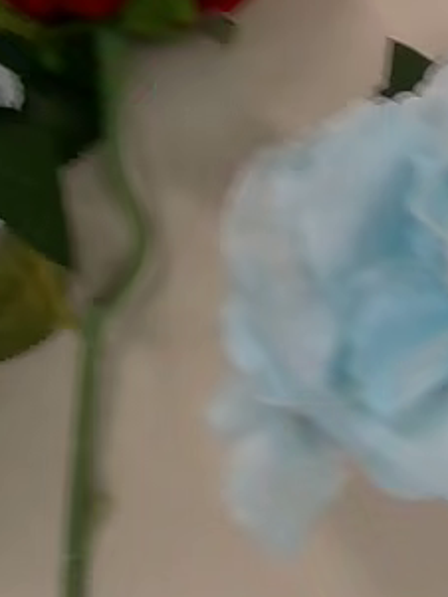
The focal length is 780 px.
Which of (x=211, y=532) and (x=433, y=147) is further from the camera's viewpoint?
(x=211, y=532)

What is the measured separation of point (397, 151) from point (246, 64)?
0.095 meters

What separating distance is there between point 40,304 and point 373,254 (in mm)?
131

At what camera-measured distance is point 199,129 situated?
0.223 metres

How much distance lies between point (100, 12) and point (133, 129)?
52mm

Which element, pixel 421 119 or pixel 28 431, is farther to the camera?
pixel 28 431

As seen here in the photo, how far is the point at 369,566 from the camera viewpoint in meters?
0.209

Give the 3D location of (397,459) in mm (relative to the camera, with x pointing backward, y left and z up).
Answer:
(-138, -30, -28)

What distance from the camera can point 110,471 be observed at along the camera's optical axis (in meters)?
0.236

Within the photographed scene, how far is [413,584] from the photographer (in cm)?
20.5

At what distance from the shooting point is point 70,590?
242 mm

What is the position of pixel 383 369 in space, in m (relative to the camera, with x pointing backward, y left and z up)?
(-0.137, -0.028, -0.012)

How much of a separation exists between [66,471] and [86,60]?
12.2 cm

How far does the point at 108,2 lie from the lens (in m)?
0.177

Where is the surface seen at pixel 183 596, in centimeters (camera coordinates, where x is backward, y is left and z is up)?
(-22.9, 1.1, -8.4)

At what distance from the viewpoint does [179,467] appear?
0.228 m

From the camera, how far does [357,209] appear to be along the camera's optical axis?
0.137 m

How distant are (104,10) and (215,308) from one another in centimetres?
8.6

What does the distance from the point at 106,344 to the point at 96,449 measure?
0.104 ft

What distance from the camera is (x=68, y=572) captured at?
0.242m
